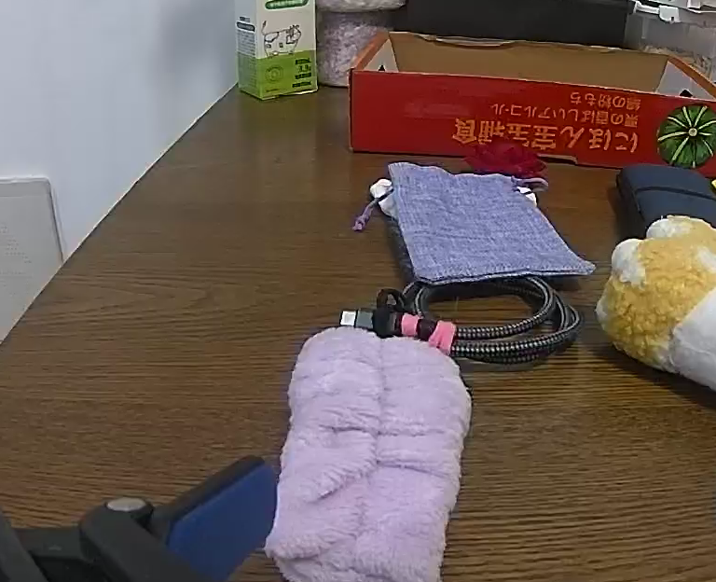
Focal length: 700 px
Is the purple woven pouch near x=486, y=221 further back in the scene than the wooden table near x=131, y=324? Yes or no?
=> yes
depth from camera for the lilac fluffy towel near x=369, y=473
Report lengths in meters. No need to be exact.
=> 0.20 meters
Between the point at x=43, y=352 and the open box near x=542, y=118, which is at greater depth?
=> the open box near x=542, y=118
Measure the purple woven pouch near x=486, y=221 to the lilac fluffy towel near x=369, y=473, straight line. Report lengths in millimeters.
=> 247 millimeters
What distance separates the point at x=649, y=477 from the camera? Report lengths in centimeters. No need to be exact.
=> 24 centimeters
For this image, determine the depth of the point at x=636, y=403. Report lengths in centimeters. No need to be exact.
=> 28 centimeters
